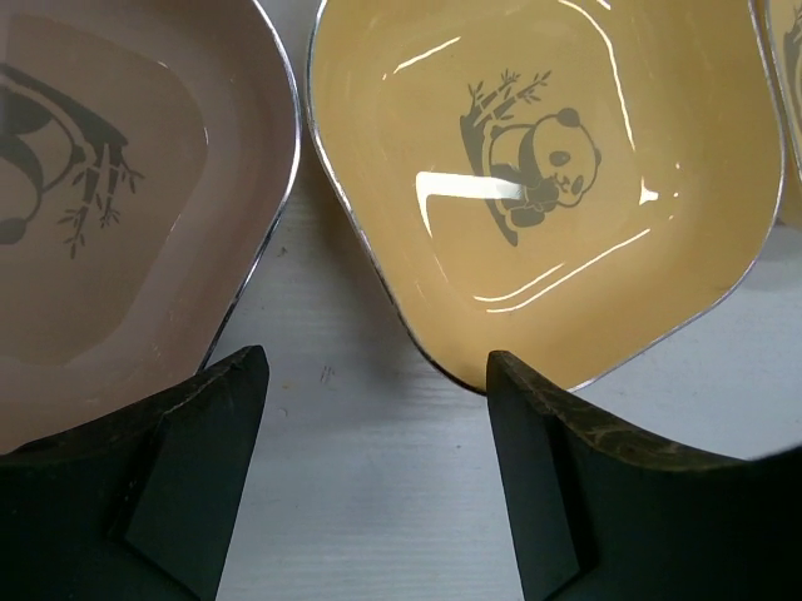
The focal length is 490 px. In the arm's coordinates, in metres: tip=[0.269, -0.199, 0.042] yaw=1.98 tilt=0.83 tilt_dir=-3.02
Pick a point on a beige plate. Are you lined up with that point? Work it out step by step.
Beige plate: pixel (555, 169)
Where the gripper would land, going straight down: (355, 345)
Gap right in the image ≈ 0.076 m
Gap up in the image ≈ 0.063 m
Image right, in the arm's axes = (cos(yaw), sin(yaw)) = (cos(1.98), sin(1.98)) = (-0.398, 0.917)
Image up, in the arm's axes = (-sin(yaw), cos(yaw)) = (-0.917, -0.398)
Move = gap right × image right + gap up × image up = 0.076 × (-0.398, 0.917) + 0.063 × (-0.917, -0.398) = (-0.088, 0.045) m
Goal = tip + move = (0.269, -0.199) + (-0.088, 0.045) = (0.181, -0.154) m
Distance to move = √((-0.088)² + 0.045²) = 0.099 m
Lined up (within 0.02 m)? 0.099 ≥ 0.02, so no
